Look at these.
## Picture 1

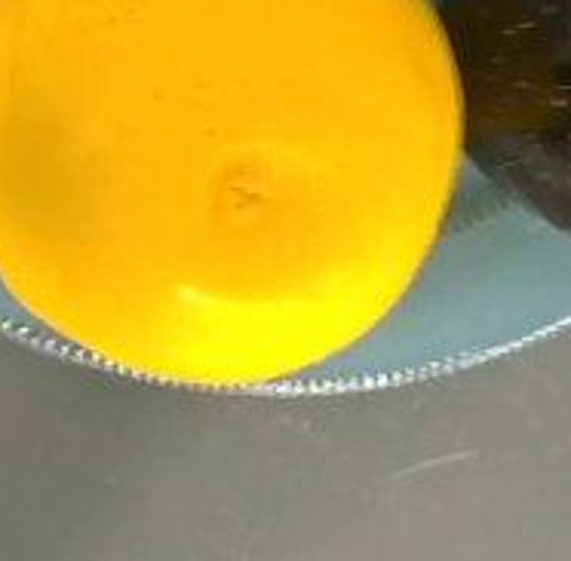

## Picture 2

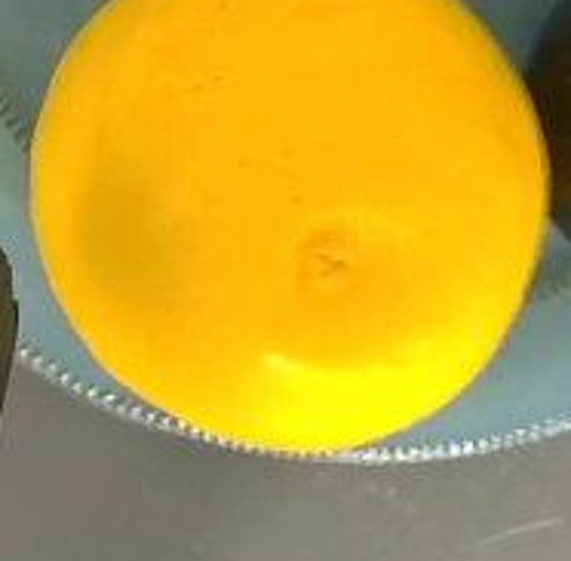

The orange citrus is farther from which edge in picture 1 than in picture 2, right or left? right
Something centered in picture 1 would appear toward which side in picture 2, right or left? right
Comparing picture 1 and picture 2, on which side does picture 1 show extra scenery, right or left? right
